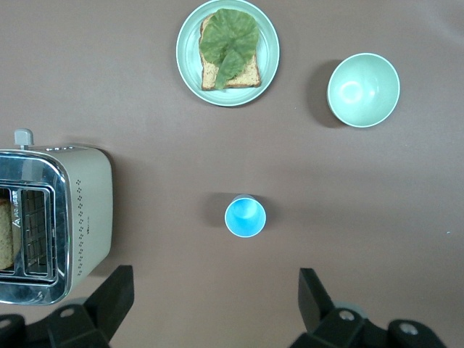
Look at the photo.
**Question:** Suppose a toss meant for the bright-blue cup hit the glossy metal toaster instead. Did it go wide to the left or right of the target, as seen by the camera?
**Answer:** left

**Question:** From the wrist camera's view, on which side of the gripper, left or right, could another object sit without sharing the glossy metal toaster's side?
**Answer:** right

